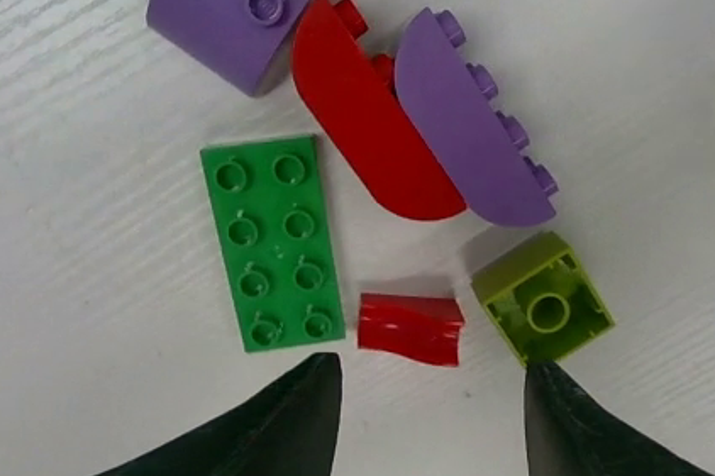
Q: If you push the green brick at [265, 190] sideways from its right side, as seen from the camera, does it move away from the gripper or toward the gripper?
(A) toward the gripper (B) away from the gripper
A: (B)
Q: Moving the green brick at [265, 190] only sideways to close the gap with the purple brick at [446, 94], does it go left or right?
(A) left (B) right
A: (B)
